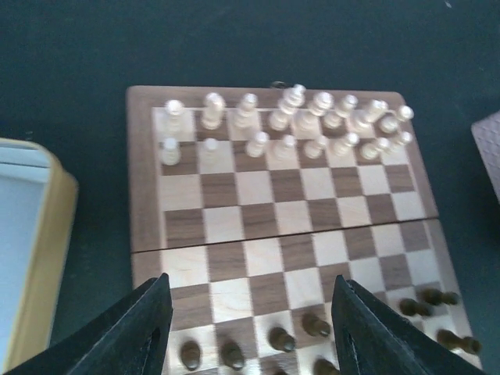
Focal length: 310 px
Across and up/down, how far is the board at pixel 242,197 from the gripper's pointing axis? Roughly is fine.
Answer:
Shift 1 cm to the left and 5 cm down.
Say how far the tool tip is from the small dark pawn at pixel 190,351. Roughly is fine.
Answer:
Something like 14 cm.
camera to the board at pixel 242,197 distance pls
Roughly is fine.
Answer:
That's 26 cm.
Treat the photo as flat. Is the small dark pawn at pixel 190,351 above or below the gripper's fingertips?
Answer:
The small dark pawn at pixel 190,351 appears below the gripper's fingertips in the photo.
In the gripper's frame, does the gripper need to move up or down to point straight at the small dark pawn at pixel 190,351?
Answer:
Move down.
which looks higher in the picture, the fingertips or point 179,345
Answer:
The fingertips are higher in the picture.
